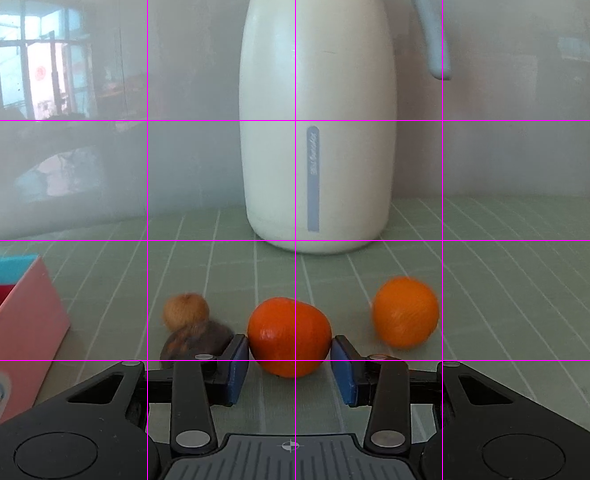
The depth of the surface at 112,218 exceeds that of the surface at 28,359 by 23.0 cm.
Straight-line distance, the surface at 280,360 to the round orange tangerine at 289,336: 1.1 cm.
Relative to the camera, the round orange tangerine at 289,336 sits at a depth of 12.9 cm.
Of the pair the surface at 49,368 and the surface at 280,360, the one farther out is the surface at 49,368.
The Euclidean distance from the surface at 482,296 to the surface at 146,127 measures 35.5 cm.
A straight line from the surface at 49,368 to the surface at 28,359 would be 2.5 cm long.
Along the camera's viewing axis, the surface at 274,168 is 23.4 cm out.
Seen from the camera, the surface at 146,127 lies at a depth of 32.2 cm.
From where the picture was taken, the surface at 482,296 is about 20.9 cm away.
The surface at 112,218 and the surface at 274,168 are 24.7 cm apart.
